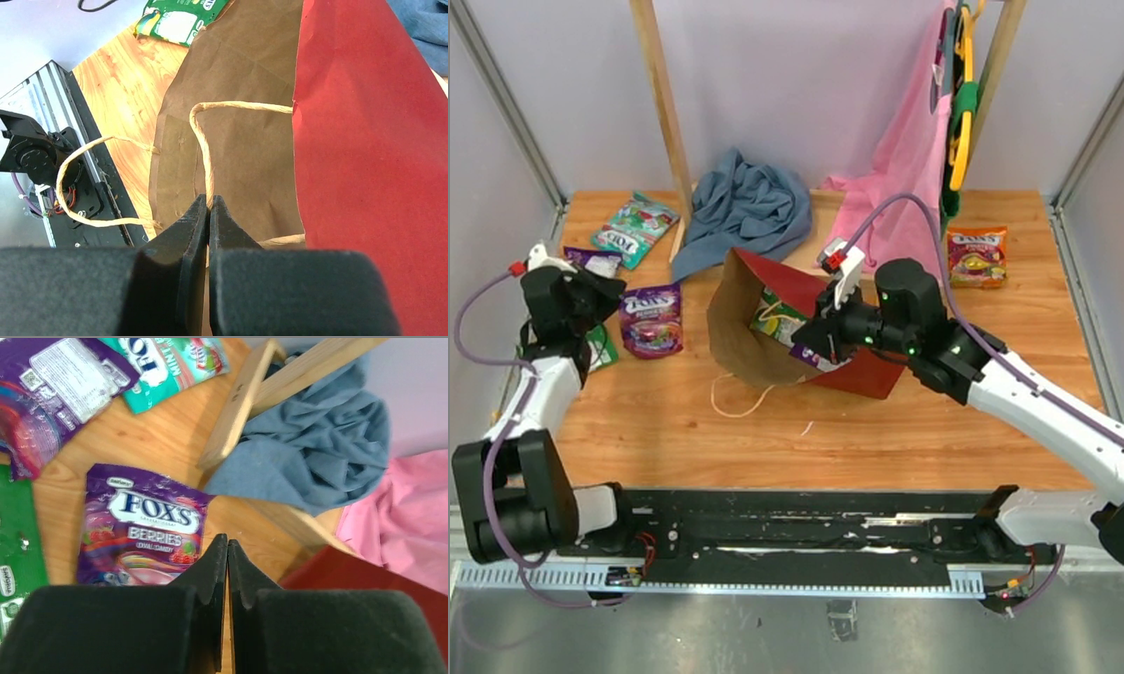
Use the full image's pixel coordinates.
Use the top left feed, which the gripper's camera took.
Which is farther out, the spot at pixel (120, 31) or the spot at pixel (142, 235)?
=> The spot at pixel (120, 31)
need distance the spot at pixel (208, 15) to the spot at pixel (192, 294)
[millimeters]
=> 554 millimeters
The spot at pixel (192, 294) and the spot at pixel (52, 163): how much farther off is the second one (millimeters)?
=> 352 millimeters
